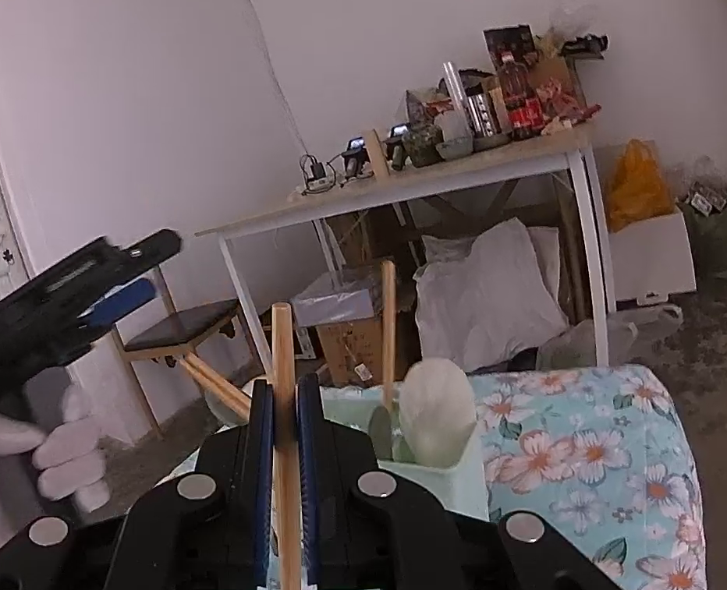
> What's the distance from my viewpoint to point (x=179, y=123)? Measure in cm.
203.0
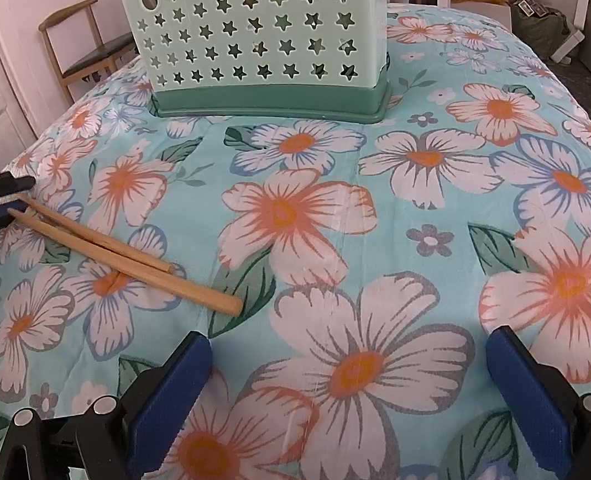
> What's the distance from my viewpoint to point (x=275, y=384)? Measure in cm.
9.9
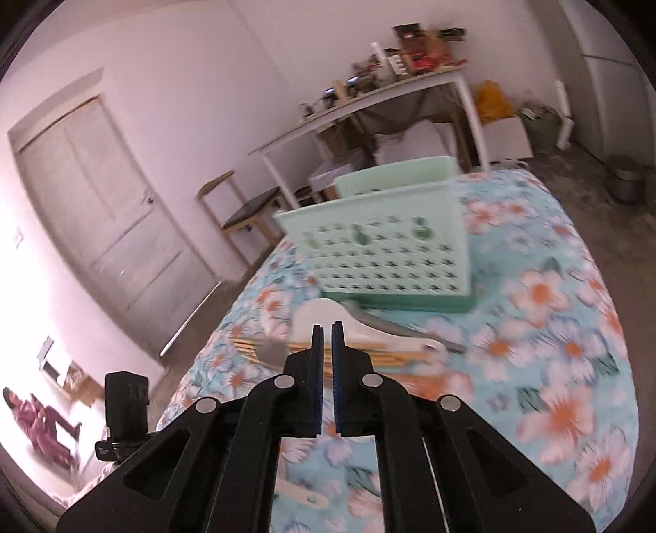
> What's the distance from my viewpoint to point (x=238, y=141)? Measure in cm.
176.3
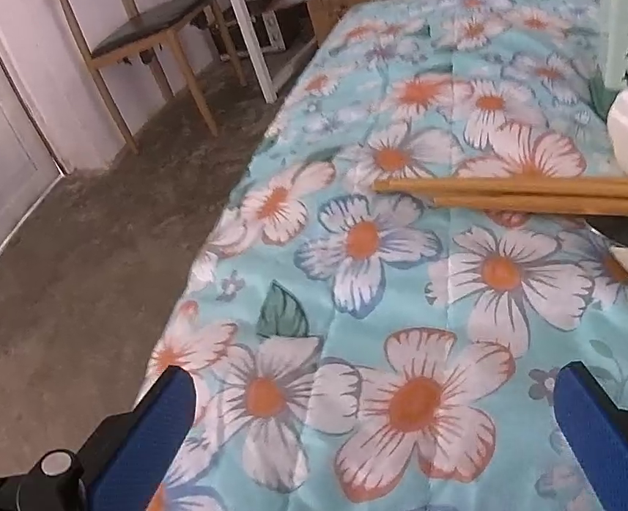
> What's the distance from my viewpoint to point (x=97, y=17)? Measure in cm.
130.1
